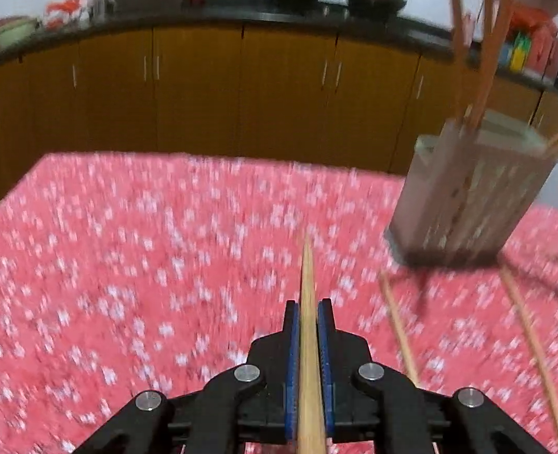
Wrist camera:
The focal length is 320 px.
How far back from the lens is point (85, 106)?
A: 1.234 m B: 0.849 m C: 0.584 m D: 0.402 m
A
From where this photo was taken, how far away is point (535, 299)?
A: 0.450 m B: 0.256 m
B
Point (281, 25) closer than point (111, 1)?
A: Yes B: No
A
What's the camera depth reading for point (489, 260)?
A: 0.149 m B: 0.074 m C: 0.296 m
C
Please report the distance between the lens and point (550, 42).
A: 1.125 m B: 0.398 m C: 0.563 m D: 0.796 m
A
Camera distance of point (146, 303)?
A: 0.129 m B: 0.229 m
B
